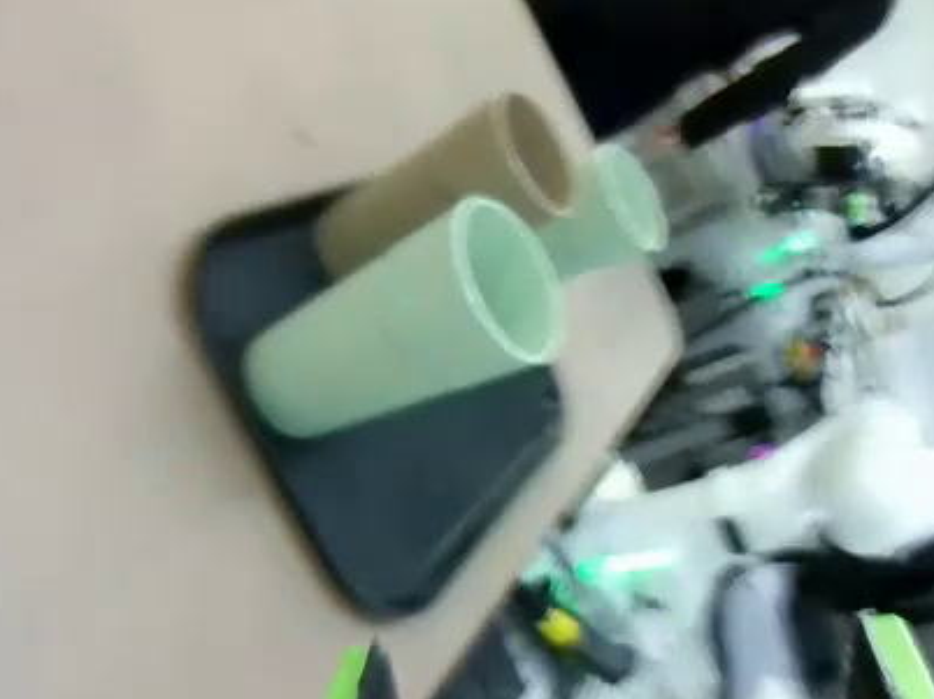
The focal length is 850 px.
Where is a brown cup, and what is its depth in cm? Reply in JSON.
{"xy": [503, 152], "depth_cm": 46.2}
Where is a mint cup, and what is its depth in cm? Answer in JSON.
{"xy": [456, 307], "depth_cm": 37.6}
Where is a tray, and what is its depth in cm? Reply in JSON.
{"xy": [396, 498], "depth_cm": 52.6}
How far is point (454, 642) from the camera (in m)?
0.524
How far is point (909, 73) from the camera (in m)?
4.340
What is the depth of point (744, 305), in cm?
232.4
